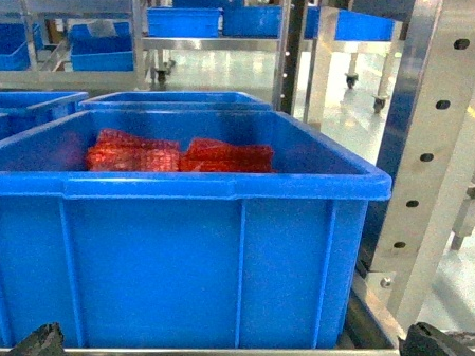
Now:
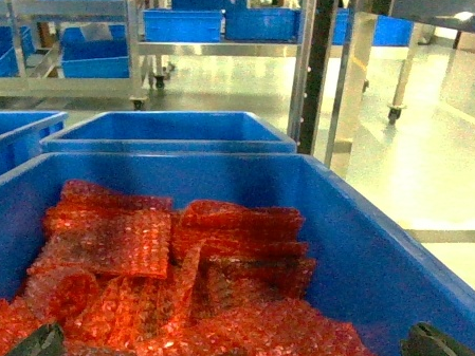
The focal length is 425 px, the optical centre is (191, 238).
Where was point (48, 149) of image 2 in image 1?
[85, 108]
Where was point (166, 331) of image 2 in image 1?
hidden
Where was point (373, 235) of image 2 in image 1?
[307, 140]
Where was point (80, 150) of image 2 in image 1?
[109, 109]
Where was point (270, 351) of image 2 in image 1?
hidden
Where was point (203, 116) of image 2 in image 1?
[202, 95]
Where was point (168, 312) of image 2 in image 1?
hidden
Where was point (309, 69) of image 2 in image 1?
[287, 52]
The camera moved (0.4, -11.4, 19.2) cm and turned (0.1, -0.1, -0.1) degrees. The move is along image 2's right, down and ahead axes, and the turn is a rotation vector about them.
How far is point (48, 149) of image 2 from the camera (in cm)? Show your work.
In image 1: (85, 108)
Lens distortion: small
Without the rotation = (85, 108) rotated by (-0.1, 0.1, 0.1) degrees = (86, 109)
Shift in y = 109 − 149 = -40 px
Pixels from centre = 109 − 238 = -129 px
Depth = (focal length × move down − pixels from centre × move ahead) / shift = (425 × (-11.4) − (-129) × 19.2) / (-40) = (-4845 − (-2476.8)) / (-40) = -2368.2 / (-40) = 59.2 cm
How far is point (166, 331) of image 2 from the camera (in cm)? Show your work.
In image 1: hidden, so can't triangulate
Depth ≈ 31.4 cm
